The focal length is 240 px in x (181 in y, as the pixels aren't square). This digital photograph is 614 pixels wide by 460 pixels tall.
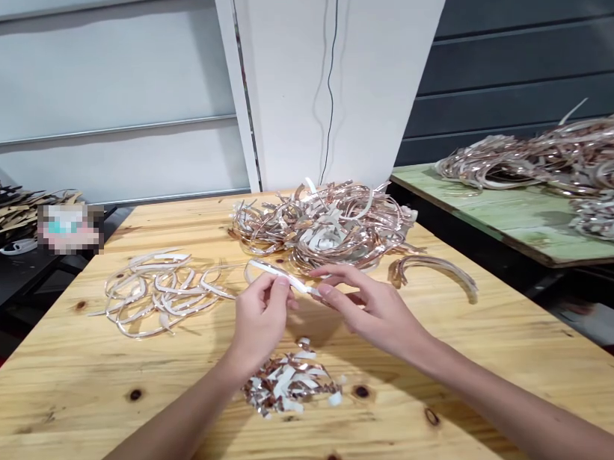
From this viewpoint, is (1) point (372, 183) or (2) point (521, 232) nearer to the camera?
(2) point (521, 232)

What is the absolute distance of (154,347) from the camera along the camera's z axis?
11.65 inches

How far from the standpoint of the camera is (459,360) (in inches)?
10.10

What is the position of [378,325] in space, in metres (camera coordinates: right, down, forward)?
(0.064, 0.124, 0.250)

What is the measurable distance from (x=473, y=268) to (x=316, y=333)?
33.1cm

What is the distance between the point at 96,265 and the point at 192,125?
0.598m

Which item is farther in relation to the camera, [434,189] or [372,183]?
[372,183]

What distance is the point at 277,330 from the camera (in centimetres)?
24.9

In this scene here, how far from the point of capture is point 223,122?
660 millimetres

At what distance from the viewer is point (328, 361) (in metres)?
0.310

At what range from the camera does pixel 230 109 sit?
2.051 feet

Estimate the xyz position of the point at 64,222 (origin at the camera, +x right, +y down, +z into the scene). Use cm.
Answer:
(-63.2, -2.5, 49.0)

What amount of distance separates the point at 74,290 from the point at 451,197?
0.916 metres

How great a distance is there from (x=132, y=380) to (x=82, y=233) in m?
0.489

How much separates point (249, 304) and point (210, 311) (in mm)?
153

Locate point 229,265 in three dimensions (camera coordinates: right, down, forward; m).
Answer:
(-0.160, 0.098, 0.458)

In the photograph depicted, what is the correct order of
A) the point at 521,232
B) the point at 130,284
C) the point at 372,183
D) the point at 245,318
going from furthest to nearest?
the point at 372,183, the point at 521,232, the point at 130,284, the point at 245,318

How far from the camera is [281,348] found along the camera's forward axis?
1.037 feet

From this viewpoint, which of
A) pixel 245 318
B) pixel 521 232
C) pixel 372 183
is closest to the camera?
pixel 245 318

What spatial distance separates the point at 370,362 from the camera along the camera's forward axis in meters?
0.315

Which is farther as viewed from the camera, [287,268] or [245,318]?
[287,268]

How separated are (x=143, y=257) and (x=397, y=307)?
482mm

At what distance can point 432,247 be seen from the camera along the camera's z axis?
54.6 centimetres
